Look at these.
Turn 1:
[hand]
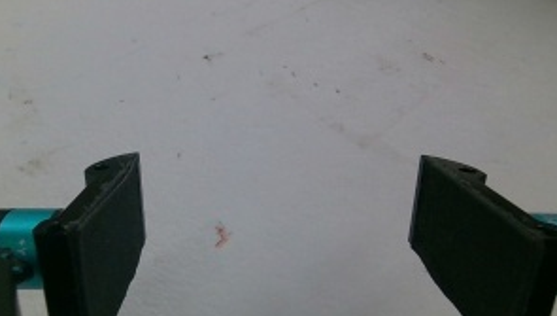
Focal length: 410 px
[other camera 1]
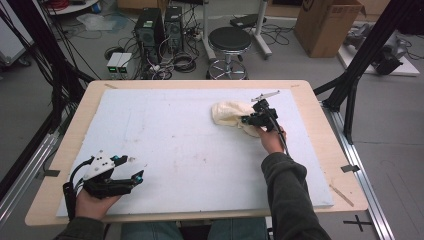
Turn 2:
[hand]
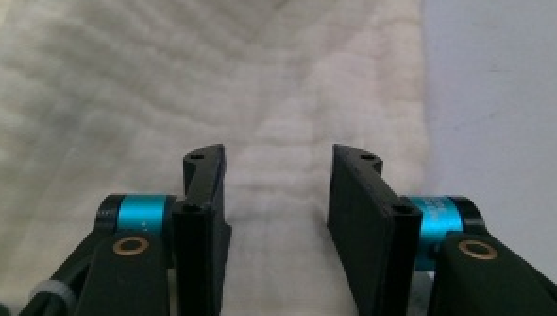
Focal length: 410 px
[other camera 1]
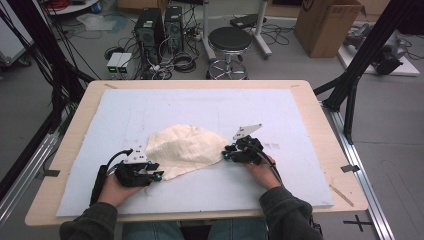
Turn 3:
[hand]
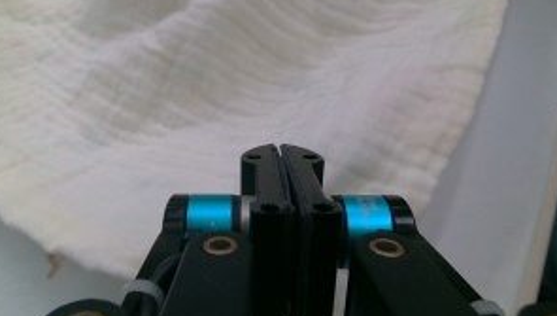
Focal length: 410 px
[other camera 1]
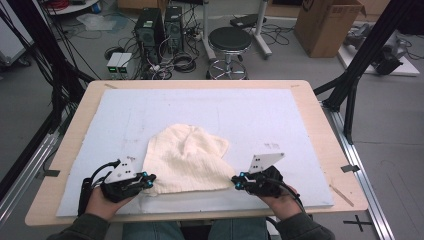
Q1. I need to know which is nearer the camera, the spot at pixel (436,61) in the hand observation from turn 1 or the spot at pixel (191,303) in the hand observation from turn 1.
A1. The spot at pixel (191,303) in the hand observation from turn 1 sits closer.

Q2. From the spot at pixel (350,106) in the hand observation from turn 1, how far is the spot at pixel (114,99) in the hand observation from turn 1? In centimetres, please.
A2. I'd say 14.0 centimetres.

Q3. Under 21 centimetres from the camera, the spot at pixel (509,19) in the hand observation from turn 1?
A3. nope

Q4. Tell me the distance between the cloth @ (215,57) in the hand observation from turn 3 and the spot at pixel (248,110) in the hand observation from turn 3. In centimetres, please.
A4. ~3.0 centimetres

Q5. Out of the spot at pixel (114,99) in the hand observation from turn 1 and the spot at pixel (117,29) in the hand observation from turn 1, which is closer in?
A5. the spot at pixel (114,99) in the hand observation from turn 1

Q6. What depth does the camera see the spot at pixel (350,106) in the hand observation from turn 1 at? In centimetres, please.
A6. Maybe 24.5 centimetres.

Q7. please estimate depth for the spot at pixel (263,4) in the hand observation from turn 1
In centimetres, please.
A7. It's about 32.5 centimetres away.

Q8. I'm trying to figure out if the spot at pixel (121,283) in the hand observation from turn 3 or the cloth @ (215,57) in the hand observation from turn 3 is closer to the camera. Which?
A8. The nearer one is the spot at pixel (121,283) in the hand observation from turn 3.

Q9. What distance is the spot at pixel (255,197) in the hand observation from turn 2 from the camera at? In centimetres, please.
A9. Somewhere near 9.8 centimetres.

